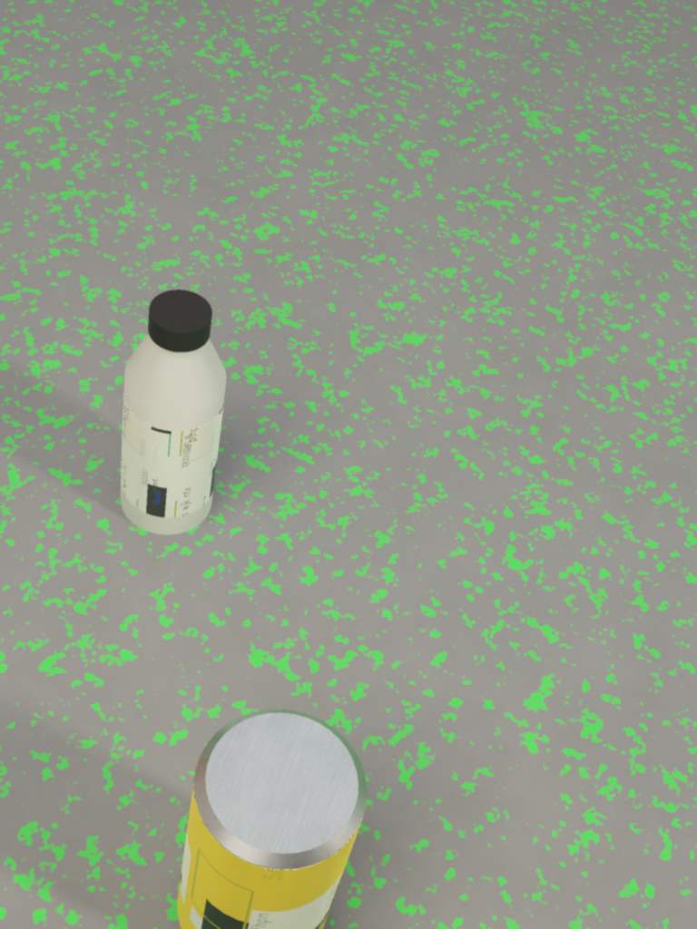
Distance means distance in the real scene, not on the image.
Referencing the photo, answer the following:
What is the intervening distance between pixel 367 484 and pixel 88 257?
24.8 centimetres

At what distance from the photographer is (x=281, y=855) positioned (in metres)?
0.47

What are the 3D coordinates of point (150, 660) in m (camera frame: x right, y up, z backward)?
(-0.100, -0.099, -0.659)

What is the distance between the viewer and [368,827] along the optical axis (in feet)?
2.03

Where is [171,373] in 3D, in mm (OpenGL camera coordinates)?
(-85, 44, -629)

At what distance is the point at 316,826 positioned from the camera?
484 mm

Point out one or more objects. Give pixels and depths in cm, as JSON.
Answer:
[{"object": "bottle", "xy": [171, 417], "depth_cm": 64.1}]

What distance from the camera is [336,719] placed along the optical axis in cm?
65.4

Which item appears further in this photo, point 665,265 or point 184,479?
point 665,265

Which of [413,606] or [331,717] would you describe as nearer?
[331,717]

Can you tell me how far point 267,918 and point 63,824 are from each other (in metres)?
0.13

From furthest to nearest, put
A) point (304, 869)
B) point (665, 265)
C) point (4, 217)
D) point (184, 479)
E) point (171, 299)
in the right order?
point (665, 265) > point (4, 217) > point (184, 479) > point (171, 299) > point (304, 869)

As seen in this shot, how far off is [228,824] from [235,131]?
2.011 ft

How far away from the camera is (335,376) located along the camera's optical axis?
2.662ft

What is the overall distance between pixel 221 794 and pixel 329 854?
0.05 m

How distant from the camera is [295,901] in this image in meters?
0.50

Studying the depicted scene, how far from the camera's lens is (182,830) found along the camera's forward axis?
1.980 feet

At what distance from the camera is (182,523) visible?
708 millimetres
